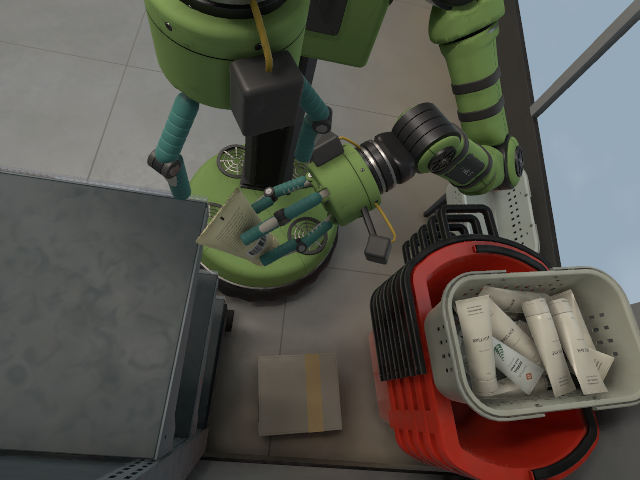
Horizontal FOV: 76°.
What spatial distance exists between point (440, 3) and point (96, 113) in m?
1.566

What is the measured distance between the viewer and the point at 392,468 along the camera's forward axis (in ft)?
4.106

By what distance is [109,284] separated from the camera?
54.8 cm

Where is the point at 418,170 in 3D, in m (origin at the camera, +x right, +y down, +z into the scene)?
(0.114, -0.081, 0.478)

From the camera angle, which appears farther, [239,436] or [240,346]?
[240,346]

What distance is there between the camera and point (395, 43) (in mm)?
2144

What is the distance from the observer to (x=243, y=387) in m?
1.394

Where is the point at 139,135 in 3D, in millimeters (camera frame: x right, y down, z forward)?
(-734, -425, 1674)

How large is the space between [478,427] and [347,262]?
738mm

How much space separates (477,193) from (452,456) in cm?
52.5

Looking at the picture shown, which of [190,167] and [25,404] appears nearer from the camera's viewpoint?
[25,404]

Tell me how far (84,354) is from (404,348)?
652mm

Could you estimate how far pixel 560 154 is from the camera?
141.0 centimetres

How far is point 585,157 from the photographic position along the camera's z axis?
129.6 cm

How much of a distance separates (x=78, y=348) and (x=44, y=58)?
173.3 cm

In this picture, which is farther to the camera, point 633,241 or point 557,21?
point 557,21

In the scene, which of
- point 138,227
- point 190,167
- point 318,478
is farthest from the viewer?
point 190,167

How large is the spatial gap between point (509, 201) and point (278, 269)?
861 mm

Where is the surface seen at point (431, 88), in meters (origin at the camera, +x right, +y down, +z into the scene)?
(0.562, -0.763, 2.072)

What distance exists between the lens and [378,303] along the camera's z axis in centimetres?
109.2

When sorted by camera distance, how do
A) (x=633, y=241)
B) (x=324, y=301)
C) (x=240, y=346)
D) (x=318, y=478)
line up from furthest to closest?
(x=324, y=301) > (x=240, y=346) > (x=633, y=241) > (x=318, y=478)

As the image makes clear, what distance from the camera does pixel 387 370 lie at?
104.1 cm

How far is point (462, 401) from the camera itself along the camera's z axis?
2.521 ft
